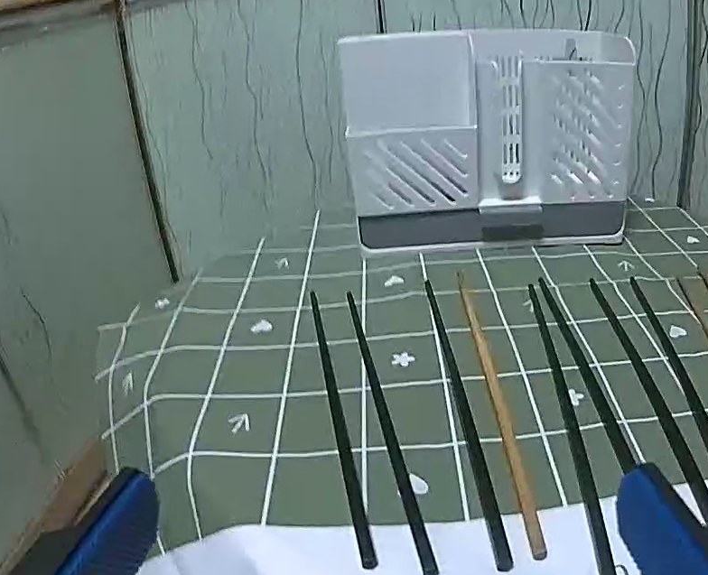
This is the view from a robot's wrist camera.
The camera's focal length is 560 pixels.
Q: the spot at (x=10, y=222) or the spot at (x=296, y=308) nearer to camera
A: That's the spot at (x=296, y=308).
Q: the spot at (x=352, y=492) or the spot at (x=517, y=284) nearer to camera
A: That's the spot at (x=352, y=492).
Q: the spot at (x=519, y=143) or the spot at (x=39, y=55) nearer to camera
A: That's the spot at (x=519, y=143).
Q: Guess how far the spot at (x=135, y=386) is from the lens.
A: Close to 14.0 inches.
Q: Please estimate how far the spot at (x=352, y=492) lies from the spot at (x=10, y=222).
A: I'd say 25.5 inches.
Q: Compute the norm of the vector from the spot at (x=296, y=308) to the spot at (x=39, y=55).
A: Close to 24.0 inches.
Q: Could you work out the distance between the spot at (x=517, y=284) and the spot at (x=519, y=143)?
A: It's about 4.6 inches.
